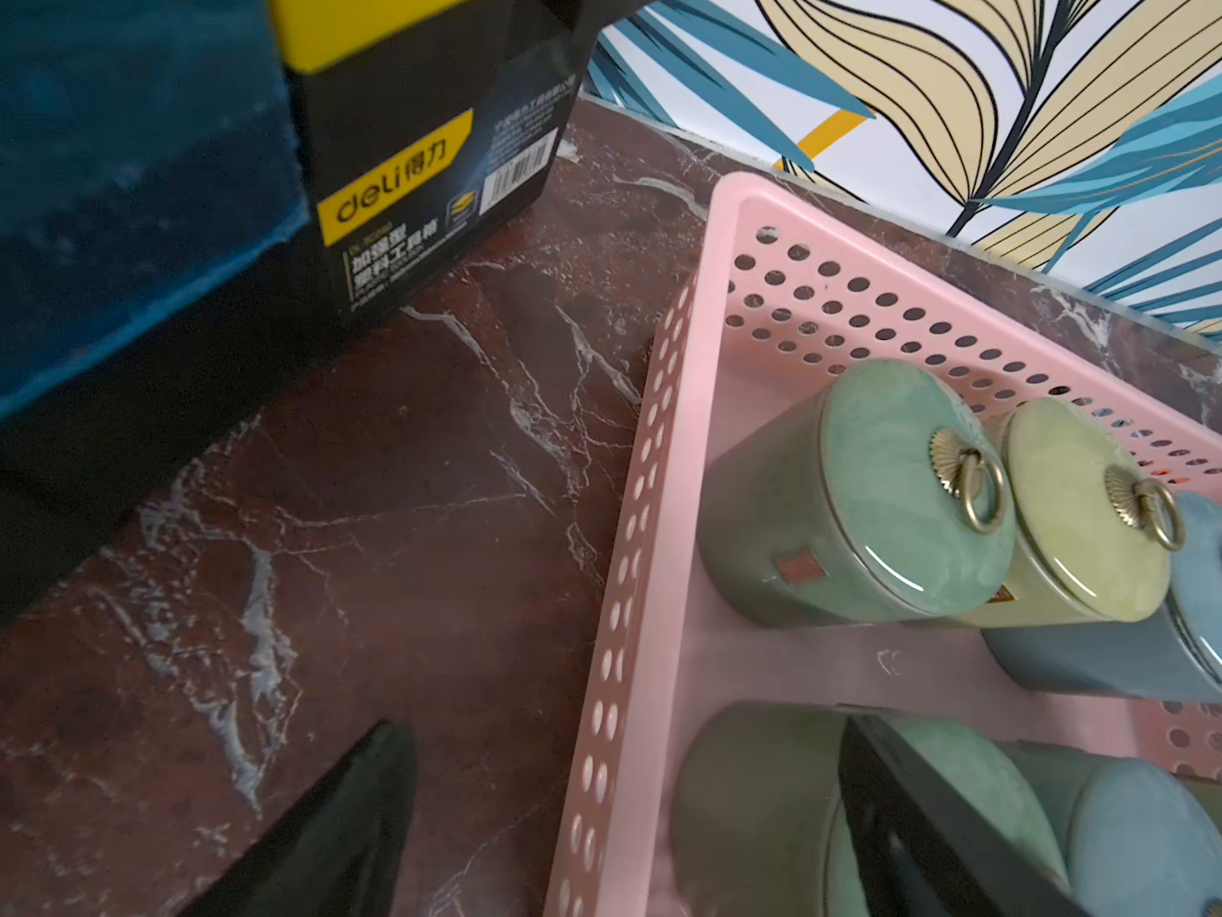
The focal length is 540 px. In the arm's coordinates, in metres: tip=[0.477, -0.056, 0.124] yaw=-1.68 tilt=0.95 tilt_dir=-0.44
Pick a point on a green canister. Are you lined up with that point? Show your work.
Green canister: pixel (758, 789)
Where the gripper would land if lowered vertically: (502, 712)
Offset right in the picture ≈ 0.067 m
Offset up in the picture ≈ -0.020 m
Picture right, in the arm's axes = (cos(yaw), sin(yaw)) = (cos(-1.68), sin(-1.68)) = (-0.109, -0.994)
Picture up, in the arm's axes = (-sin(yaw), cos(yaw)) = (0.994, -0.109)
Move = offset right × picture right + offset up × picture up = 0.067 × (-0.109, -0.994) + (-0.020) × (0.994, -0.109) = (-0.027, -0.064) m
Goal = tip + move = (0.477, -0.056) + (-0.027, -0.064) = (0.450, -0.120) m
Length of the move = √((-0.027)² + (-0.064)²) = 0.069 m
Lined up (within 0.02 m)? 0.069 ≥ 0.02, so no
